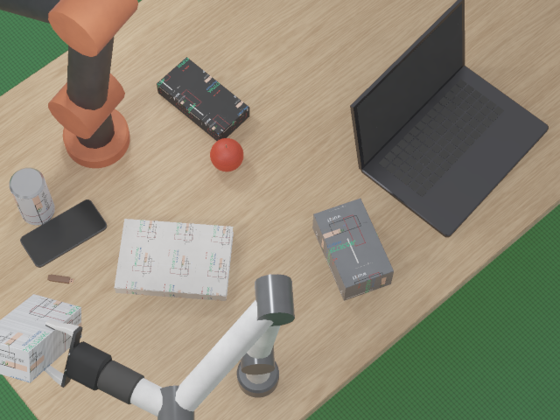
depth to the can seen at (31,196) (m): 2.21
camera proximity the box seen at (33,337) vs the book seen at (174,260): box
lens-to-point at (32,58) distance (m): 3.36
distance from the point at (32,58) to the box seen at (33,337) (m): 1.63
